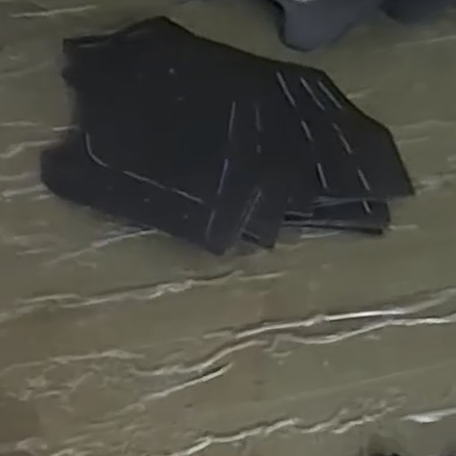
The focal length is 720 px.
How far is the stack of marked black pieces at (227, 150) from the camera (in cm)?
37.0
